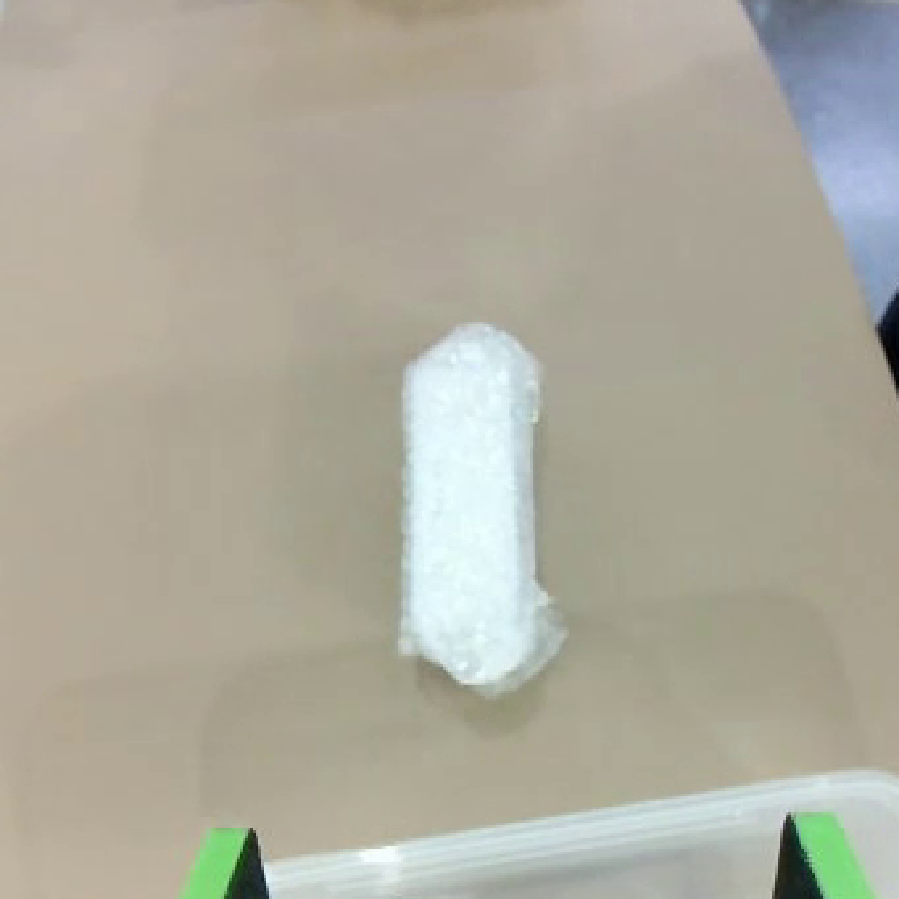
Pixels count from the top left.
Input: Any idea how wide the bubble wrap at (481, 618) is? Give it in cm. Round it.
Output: 6
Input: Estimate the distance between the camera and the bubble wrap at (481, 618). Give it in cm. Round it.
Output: 41
